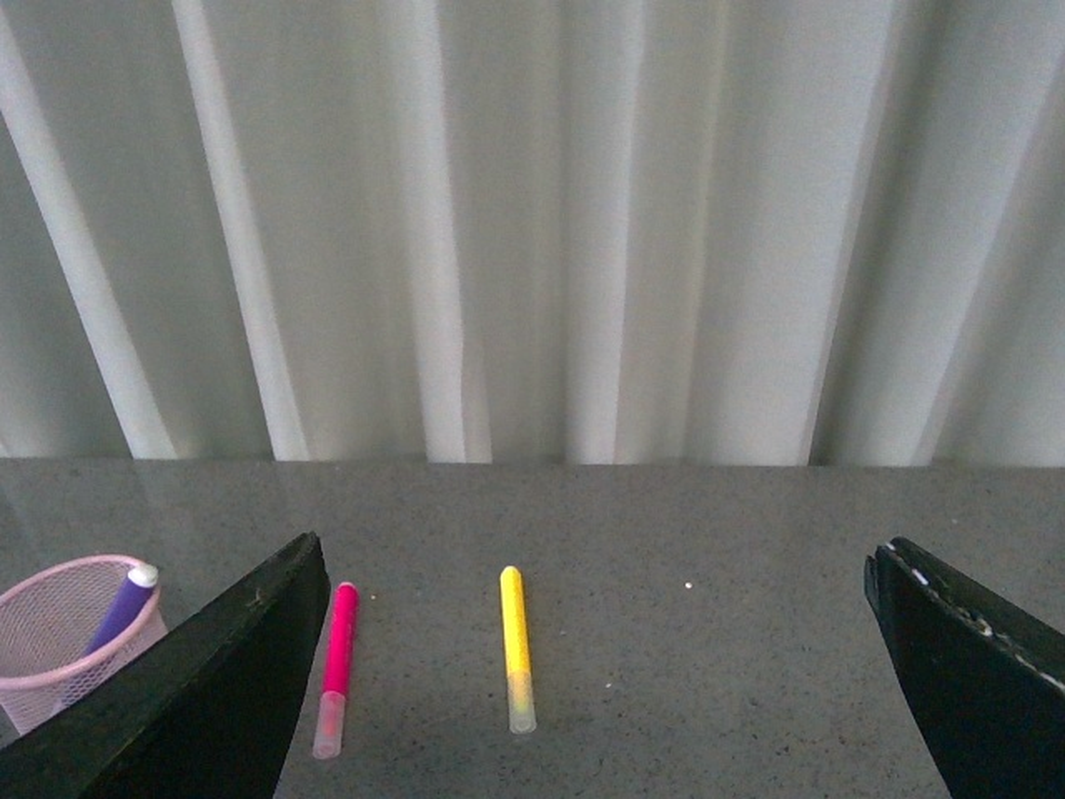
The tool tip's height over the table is 29.2 centimeters.
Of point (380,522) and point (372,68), point (372,68) is higher.
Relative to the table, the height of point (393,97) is 32.8 centimeters.
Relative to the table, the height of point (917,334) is 13.4 centimeters.
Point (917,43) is 36.3 centimeters above the table.
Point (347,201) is 24.6 centimeters above the table.
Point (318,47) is 36.3 centimeters above the table.
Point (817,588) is 0.0 centimeters above the table.
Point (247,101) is 32.8 centimeters above the table.
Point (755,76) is 34.1 centimeters above the table.
